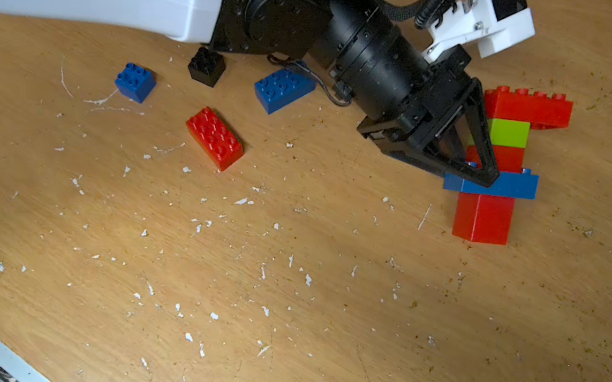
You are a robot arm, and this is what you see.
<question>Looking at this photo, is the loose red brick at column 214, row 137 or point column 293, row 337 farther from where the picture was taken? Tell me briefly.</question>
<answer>The loose red brick at column 214, row 137.</answer>
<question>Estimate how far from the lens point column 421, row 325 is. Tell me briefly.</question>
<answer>13.1 inches or so.</answer>
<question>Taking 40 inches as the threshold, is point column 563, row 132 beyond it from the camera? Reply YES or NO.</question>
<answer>NO.</answer>
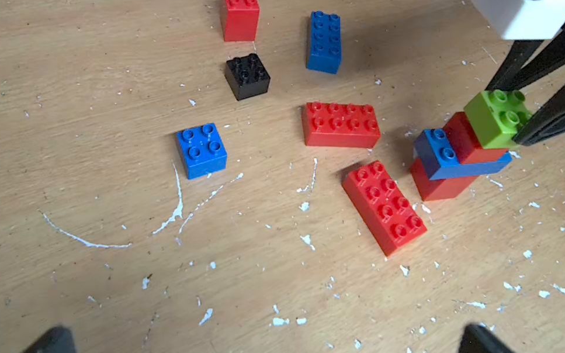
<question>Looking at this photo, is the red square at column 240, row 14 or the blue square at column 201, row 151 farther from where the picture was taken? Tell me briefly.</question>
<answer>The red square.</answer>
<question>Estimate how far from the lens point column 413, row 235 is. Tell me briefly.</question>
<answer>12.1 inches or so.</answer>
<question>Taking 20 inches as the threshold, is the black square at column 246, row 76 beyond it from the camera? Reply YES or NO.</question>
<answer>NO.</answer>
